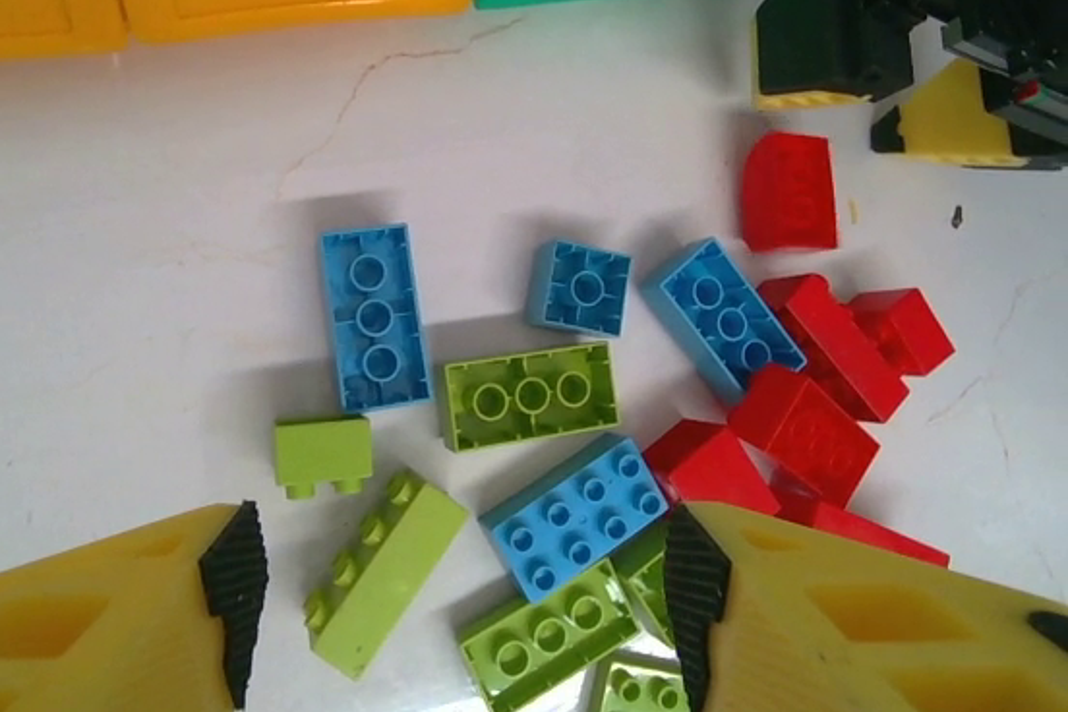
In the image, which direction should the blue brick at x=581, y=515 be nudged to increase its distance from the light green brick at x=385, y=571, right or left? Right
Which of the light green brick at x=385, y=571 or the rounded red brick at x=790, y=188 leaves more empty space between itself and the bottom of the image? The rounded red brick
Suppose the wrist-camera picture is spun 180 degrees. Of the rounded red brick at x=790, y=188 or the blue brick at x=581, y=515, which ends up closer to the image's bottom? The rounded red brick
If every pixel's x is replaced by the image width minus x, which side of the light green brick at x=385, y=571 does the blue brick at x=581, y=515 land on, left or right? Left
